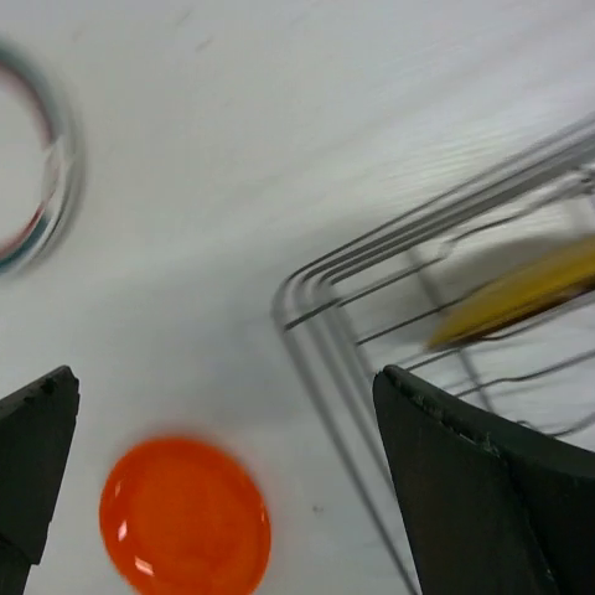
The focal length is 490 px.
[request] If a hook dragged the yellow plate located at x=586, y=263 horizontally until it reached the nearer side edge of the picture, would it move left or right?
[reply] right
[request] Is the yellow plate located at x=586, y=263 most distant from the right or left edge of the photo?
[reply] left
